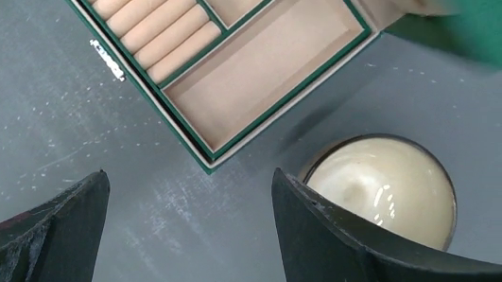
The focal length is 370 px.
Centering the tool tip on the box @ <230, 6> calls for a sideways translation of 2.8 cm right.
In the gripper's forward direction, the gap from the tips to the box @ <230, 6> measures 17.7 cm.
